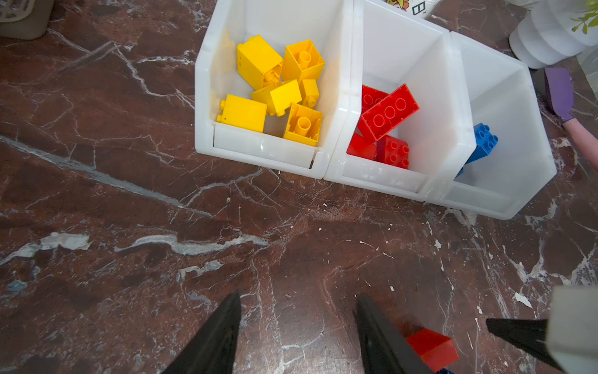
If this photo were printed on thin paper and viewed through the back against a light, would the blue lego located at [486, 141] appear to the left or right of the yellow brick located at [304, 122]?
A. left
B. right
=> A. left
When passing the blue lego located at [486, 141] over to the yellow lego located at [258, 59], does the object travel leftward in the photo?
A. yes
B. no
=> A. yes
